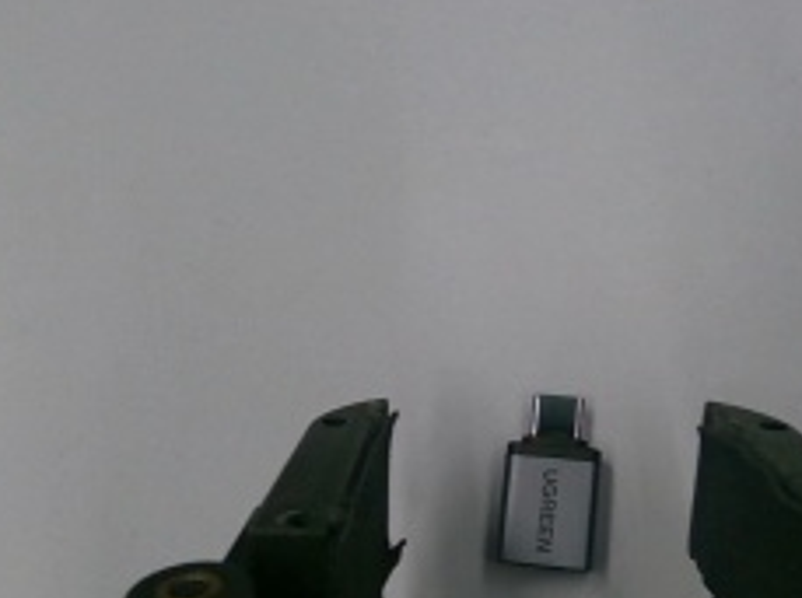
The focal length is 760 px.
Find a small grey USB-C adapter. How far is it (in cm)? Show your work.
Location: (548, 498)
Edge pixels: (544, 564), (559, 397)
Apparent span = sqrt((559 - 544)^2 + (564 - 397)^2) = 168 px
Physical span: about 2.6 cm
Distance from the camera = focal length * physical span / apparent span = 760 * 2.6 / 168 = 11.8 cm
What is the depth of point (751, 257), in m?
0.126
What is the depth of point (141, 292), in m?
0.137
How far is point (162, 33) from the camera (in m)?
0.151
